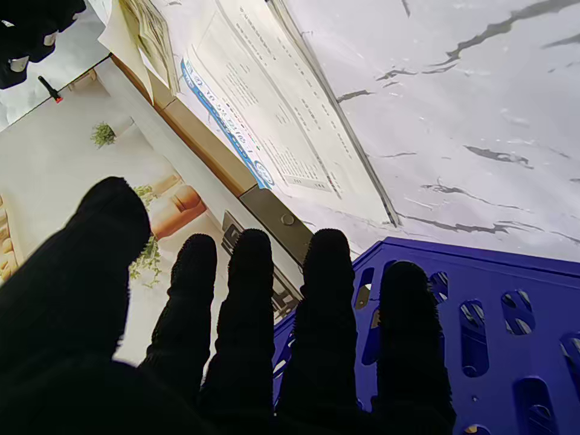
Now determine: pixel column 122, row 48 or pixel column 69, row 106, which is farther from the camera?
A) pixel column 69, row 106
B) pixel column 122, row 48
A
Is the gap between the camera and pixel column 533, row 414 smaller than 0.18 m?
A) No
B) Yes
B
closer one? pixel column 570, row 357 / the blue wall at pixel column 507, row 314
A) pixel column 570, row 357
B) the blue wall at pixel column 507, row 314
A
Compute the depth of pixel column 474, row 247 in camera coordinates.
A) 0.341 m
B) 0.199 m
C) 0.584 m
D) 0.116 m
B
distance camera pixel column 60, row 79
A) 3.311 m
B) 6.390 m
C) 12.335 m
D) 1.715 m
D
